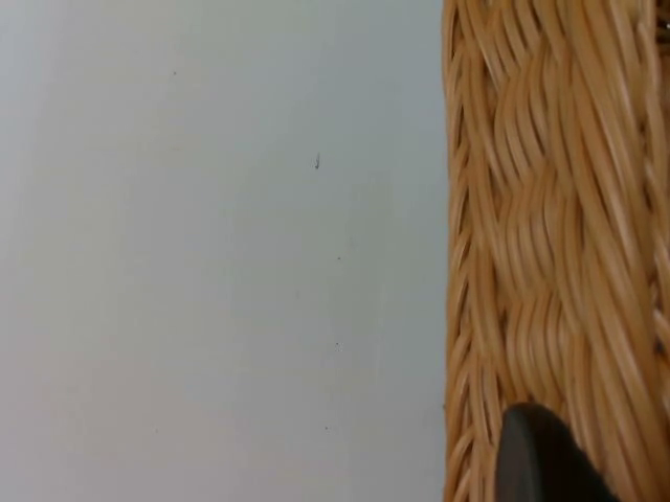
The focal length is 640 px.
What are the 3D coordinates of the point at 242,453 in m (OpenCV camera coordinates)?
(-0.037, 0.074, 0.250)

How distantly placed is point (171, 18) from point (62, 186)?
8.4cm

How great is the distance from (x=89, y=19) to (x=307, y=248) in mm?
122

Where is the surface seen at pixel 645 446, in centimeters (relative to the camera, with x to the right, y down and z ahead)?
(5.1, 3.1, 10.9)

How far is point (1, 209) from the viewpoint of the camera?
22.1 centimetres

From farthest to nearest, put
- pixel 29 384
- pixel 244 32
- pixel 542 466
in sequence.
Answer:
pixel 244 32, pixel 29 384, pixel 542 466

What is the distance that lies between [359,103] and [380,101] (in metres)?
0.012

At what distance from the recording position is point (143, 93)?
0.252 m

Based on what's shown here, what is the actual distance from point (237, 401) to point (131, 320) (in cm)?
5.1

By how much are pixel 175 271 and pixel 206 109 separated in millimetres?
69

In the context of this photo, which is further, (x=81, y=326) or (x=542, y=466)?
(x=81, y=326)

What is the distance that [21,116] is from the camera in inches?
8.99

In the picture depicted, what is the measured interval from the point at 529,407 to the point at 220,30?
21.8 cm

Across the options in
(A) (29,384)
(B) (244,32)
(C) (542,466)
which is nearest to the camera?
(C) (542,466)

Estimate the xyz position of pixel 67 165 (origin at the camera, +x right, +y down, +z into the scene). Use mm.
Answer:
(-98, -35, 234)

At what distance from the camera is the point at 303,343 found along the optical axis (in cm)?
26.8

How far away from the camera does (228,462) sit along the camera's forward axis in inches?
9.71

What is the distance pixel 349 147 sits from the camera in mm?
297

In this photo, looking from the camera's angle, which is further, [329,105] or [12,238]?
[329,105]

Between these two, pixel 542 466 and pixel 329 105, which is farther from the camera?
pixel 329 105

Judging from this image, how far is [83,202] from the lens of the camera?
0.235 meters

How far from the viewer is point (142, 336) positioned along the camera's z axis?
9.37 inches

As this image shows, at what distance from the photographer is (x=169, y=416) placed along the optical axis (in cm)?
23.8
